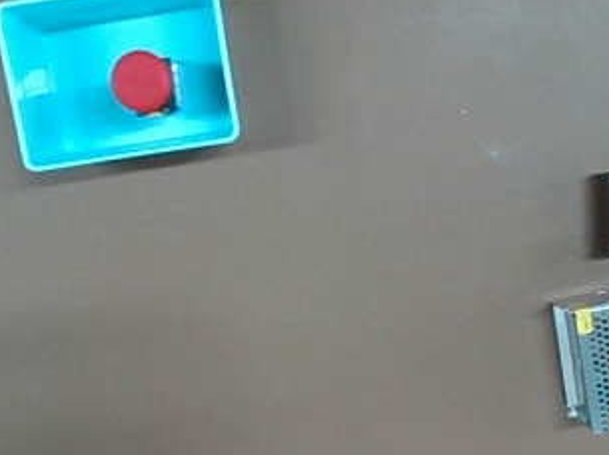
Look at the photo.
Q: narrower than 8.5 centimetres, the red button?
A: Yes
